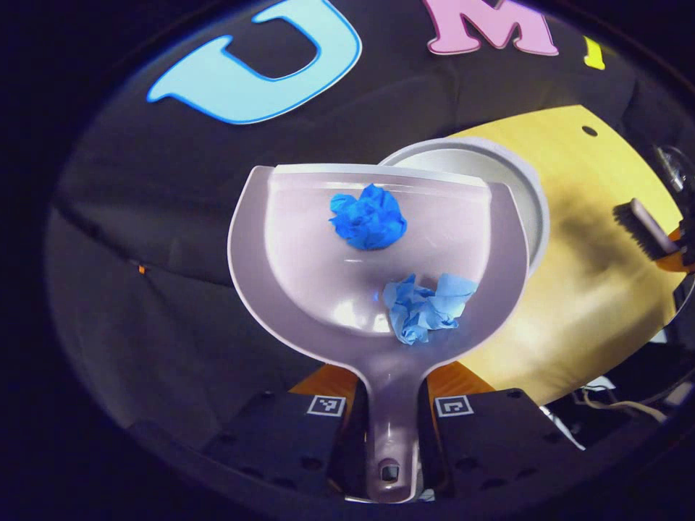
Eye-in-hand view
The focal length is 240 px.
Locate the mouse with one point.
The camera can't see the mouse from here.
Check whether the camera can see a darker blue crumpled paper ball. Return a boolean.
True
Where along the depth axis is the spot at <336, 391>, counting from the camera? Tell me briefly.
91 millimetres or so.
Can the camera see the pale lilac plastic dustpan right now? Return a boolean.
True
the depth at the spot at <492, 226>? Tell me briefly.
The camera is 152 millimetres from the spot at <492, 226>.
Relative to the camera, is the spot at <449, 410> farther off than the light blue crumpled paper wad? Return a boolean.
False
